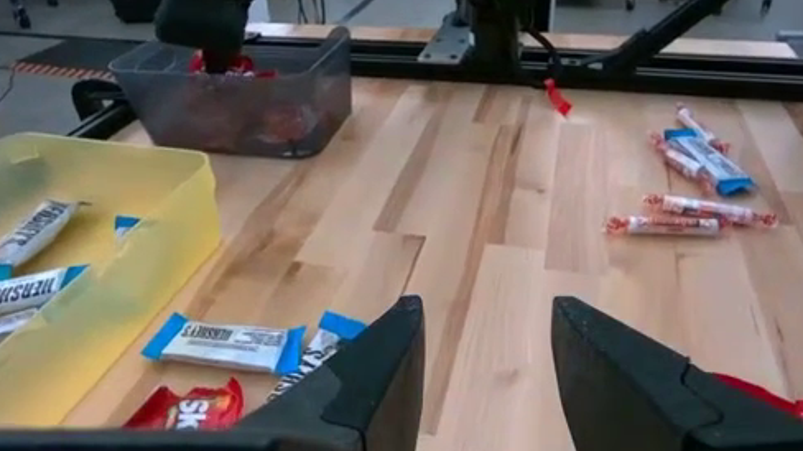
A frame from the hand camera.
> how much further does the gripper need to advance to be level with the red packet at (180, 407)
Around 0.130 m to go.
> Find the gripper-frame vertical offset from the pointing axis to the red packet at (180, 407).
Go 0.128 m down.
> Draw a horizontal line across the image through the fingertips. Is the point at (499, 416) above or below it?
In the image, the point at (499, 416) is below the fingertips.
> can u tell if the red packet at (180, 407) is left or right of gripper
Left, that's it.
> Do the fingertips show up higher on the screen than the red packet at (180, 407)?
Yes.
